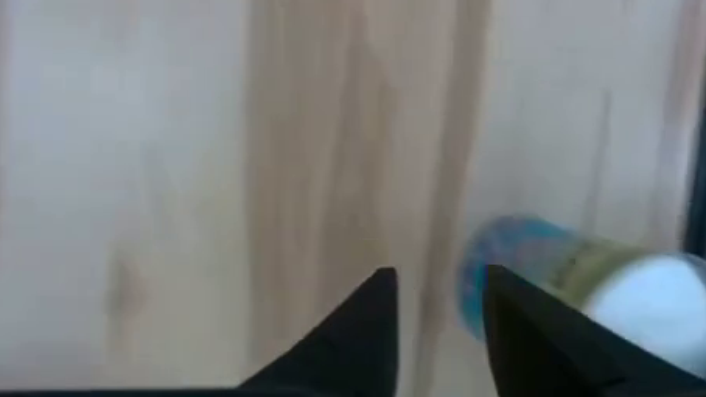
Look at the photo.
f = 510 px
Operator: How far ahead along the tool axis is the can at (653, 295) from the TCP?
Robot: 2.4 in.
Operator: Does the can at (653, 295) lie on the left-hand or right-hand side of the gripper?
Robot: Right.
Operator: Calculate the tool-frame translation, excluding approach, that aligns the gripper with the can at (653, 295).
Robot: Right 3.3 in, down 1.5 in.
